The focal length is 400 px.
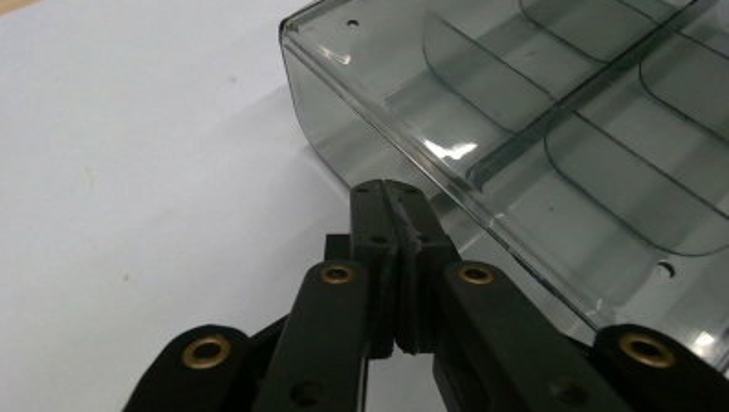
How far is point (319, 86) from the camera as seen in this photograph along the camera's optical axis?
0.359 ft

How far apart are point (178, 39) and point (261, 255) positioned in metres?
0.118

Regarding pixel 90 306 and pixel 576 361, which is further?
pixel 90 306

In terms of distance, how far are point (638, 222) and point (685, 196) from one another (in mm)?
22

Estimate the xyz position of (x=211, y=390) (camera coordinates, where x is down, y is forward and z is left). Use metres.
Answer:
(0.024, 0.051, 0.020)

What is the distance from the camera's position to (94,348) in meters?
0.113

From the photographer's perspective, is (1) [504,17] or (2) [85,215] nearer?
(2) [85,215]

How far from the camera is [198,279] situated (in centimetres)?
12.4

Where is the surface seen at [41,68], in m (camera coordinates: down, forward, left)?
(-0.060, 0.169, 0.142)

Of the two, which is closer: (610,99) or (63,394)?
(63,394)

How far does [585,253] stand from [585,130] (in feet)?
0.187

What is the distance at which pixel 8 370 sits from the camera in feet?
0.359

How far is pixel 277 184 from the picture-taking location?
141 millimetres

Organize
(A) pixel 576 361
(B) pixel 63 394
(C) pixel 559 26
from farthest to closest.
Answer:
(C) pixel 559 26, (B) pixel 63 394, (A) pixel 576 361

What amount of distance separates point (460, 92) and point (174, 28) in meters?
0.134

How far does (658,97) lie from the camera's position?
0.160 metres

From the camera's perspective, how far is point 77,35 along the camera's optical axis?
0.180 m

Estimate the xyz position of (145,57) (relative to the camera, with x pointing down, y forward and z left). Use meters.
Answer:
(-0.066, 0.173, 0.097)

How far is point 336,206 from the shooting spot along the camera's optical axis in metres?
0.137

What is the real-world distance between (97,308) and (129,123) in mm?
75

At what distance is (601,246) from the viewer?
0.405 ft

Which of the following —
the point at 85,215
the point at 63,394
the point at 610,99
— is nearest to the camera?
the point at 63,394

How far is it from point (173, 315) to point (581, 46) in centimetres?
19.2
